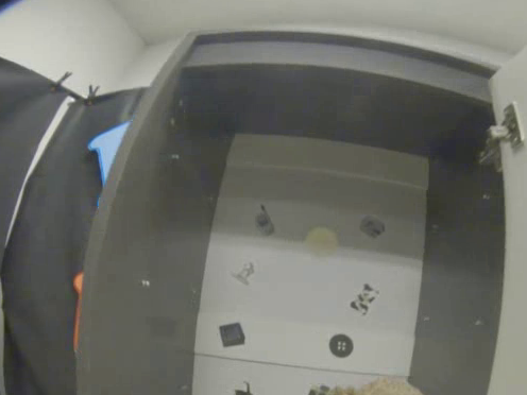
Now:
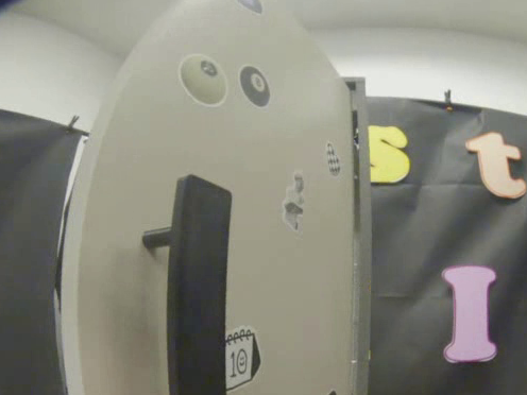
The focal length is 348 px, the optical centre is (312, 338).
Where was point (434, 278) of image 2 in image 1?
hidden
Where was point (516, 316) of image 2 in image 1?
out of view
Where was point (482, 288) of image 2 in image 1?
hidden
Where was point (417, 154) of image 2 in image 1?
hidden
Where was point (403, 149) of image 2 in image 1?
hidden
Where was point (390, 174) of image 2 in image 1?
hidden
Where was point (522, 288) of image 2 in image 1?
out of view
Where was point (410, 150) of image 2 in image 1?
hidden
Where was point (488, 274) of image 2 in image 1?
out of view
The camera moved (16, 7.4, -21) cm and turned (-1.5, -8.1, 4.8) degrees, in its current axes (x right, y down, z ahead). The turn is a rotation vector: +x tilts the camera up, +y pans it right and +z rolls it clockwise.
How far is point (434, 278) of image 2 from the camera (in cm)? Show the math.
In image 1: hidden, so can't triangulate
Estimated depth: about 93.3 cm
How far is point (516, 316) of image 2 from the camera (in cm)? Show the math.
In image 1: out of view, so can't triangulate
Estimated depth: about 90.2 cm
